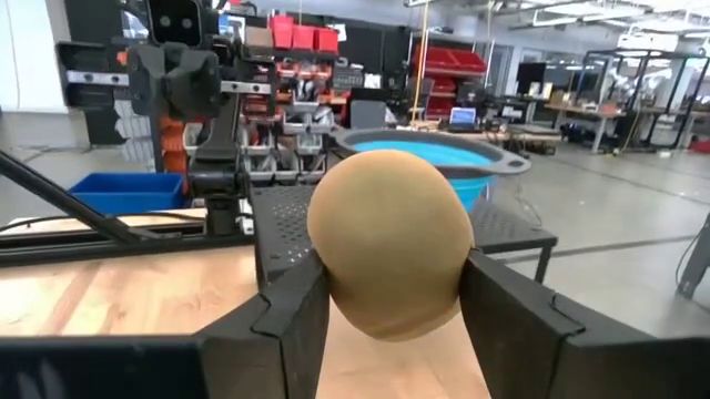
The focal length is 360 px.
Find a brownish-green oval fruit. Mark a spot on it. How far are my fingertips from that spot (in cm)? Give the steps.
Where the fingertips would meet: pixel (393, 264), depth ≈ 10.9 cm
Brownish-green oval fruit: pixel (391, 231), depth ≈ 9.2 cm
Forward = object depth - fingertip depth = 9.2 - 10.9 = -1.7 cm
Right of the fingertips ≈ -0.2 cm
Down from the fingertips ≈ -1.1 cm
Straight-line distance = sqrt(forward^2 + right^2 + down^2) = sqrt((-1.7)^2 + (-0.2)^2 + (-1.1)^2) = 2.0 cm
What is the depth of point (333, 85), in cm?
257.4
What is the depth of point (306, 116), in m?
2.404
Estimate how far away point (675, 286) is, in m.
2.257
